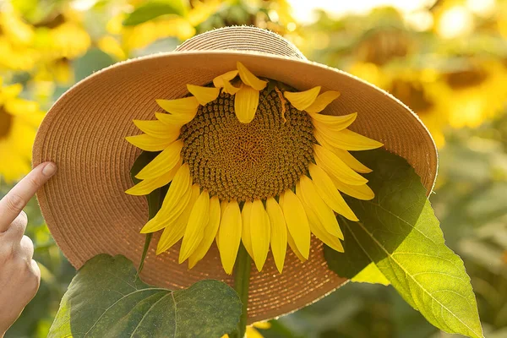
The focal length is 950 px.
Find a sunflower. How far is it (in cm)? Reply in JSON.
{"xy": [251, 168], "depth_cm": 98.0}
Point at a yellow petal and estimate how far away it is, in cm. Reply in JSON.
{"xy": [277, 232], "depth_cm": 98.8}
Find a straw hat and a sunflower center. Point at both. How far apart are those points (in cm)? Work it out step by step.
Straw hat: at (111, 159), depth: about 96.7 cm
Sunflower center: at (248, 148), depth: about 97.0 cm
Difference in the image plane: about 14.1 cm
Depth difference = 97.0 - 96.7 = 0.3 cm
Straight-line distance = sqrt(difference in the image plane^2 + depth difference^2) = sqrt(14.1^2 + 0.3^2) = 14.1 cm
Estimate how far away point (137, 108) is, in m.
0.937
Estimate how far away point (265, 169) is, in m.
0.981
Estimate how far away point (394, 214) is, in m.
0.941
